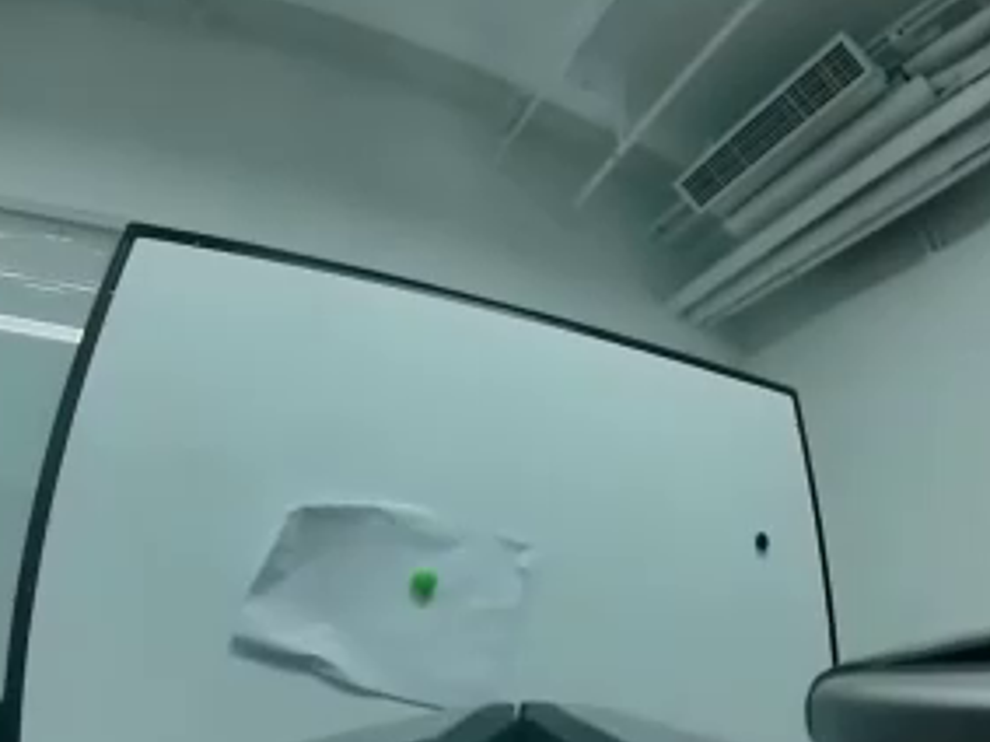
the paper breadth ... 0.205 m
the paper measured length ... 0.299 m
the whiteboard near (x=246, y=390) ↔ the paper near (x=334, y=607) distance ... 0.258 m
depth of the paper ... 0.521 m
